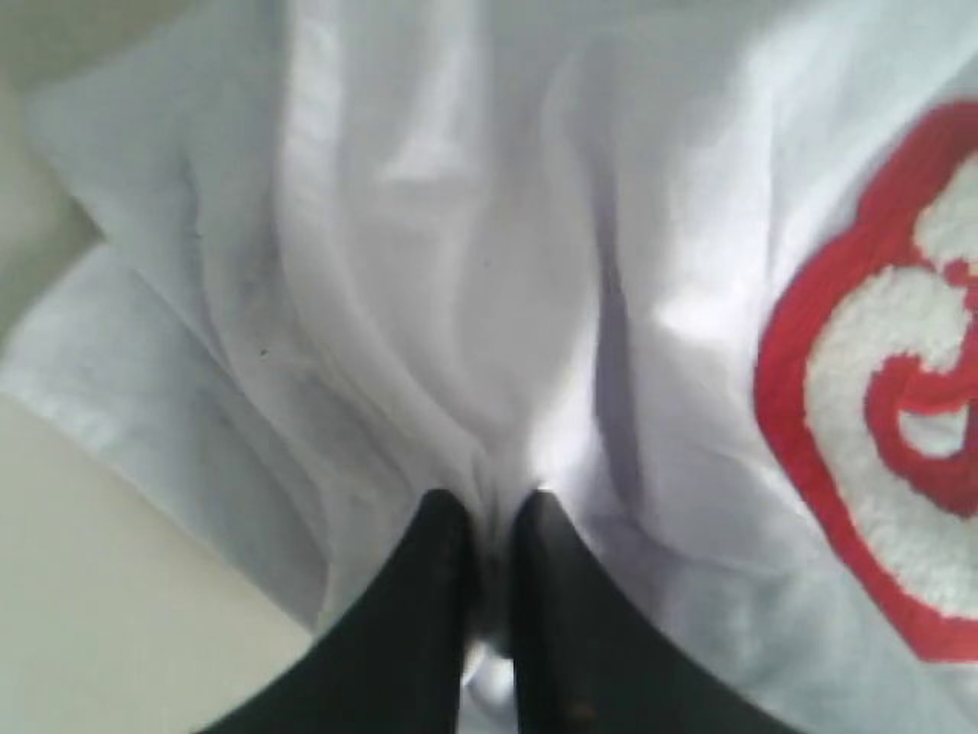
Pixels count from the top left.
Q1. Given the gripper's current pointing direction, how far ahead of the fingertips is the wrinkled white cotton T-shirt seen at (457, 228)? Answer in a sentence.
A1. The gripper's remaining advance to be level with the wrinkled white cotton T-shirt seen at (457, 228) is 38 millimetres.

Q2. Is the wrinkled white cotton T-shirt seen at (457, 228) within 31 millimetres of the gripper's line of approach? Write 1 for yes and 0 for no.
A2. 0

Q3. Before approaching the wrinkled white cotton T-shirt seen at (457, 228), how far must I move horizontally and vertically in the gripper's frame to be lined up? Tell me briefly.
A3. Shift 5 millimetres to the left and 42 millimetres up.

